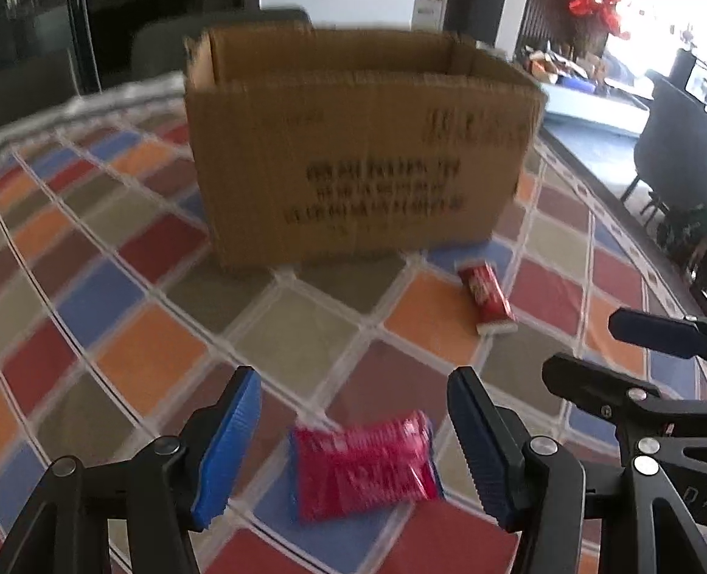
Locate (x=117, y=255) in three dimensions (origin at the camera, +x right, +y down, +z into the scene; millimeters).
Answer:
(-209, -27, 284)

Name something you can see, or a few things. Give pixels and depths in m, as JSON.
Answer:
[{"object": "open cardboard box", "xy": [359, 138], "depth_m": 0.208}, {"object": "pink snack packet", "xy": [365, 467], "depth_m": 0.184}, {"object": "red snack bar", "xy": [488, 297], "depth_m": 0.261}, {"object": "table", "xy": [100, 204], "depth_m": 0.326}]

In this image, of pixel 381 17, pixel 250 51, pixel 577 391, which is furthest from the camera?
pixel 381 17

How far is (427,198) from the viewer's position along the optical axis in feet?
0.848

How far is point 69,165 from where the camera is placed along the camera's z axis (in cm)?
37.7

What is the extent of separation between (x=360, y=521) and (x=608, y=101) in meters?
3.027

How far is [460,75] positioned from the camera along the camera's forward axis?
0.304m

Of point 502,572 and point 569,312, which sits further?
point 569,312

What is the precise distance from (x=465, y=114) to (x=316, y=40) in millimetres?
161

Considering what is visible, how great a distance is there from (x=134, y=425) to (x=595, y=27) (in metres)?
3.095

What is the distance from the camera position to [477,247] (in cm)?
32.1

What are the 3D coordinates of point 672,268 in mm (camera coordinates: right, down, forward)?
(390, -20, 333)

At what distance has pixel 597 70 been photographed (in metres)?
1.918

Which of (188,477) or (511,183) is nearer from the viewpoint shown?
(188,477)

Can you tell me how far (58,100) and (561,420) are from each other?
102.6 centimetres

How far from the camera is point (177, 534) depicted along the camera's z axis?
0.166 ft

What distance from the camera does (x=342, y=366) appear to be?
0.240 metres

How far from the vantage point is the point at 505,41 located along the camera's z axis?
83.64 inches
